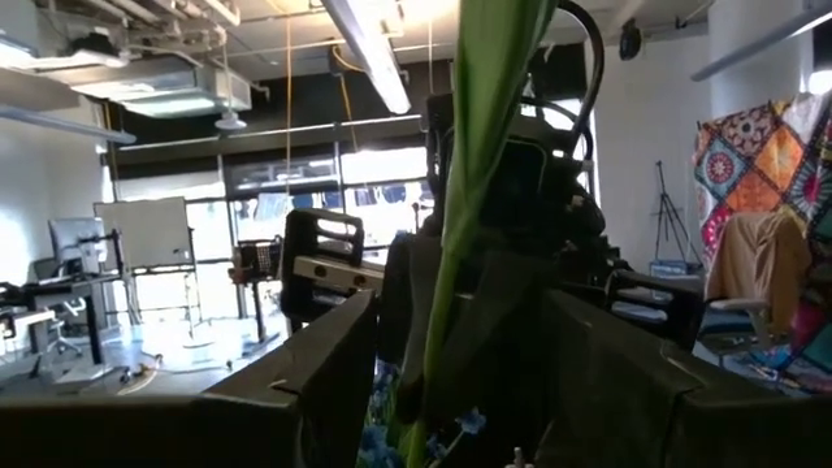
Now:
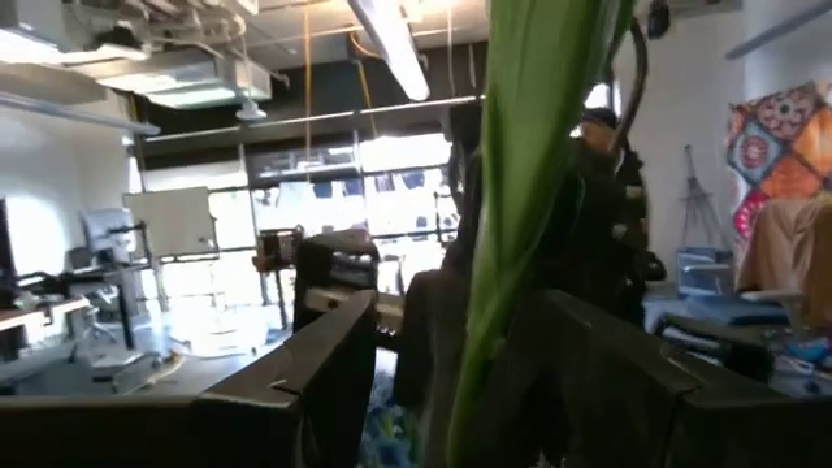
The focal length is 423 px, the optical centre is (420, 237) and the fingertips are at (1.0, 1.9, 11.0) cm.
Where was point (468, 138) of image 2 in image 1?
[443, 125]
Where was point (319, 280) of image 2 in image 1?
[303, 253]
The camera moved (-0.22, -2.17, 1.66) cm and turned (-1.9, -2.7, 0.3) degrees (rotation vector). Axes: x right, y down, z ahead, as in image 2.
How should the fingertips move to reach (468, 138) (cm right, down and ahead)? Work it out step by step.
Match in image 1: (443, 125)
Lens distortion: small
With the camera's turn undone = (443, 125) rotated by (1.9, 2.7, -0.3) degrees = (463, 109)
Shift in y = 109 - 138 = -29 px
Pixels from centre = 109 - 237 = -128 px
Depth = (focal length · move down - pixels from centre · move ahead) / shift = (423 · (-2.17) - (-128) · 1.66) / (-29) = (-917.91 - (-212.48)) / (-29) = -705.43 / (-29) = 24.3 cm
Right of the camera = (x - centre x) · depth / focal length = (468 - 420) · 24.3 / 423 = 2.8 cm
Down from the camera = (y - centre y) · depth / focal length = (138 - 237) · 24.3 / 423 = -5.7 cm
Offset = (right, down, depth) - fingertips = (2.8, -5.7, 24.3) - (1.0, 1.9, 11.0) = (1.8, -7.6, 13.3) cm
Between the fingers? no
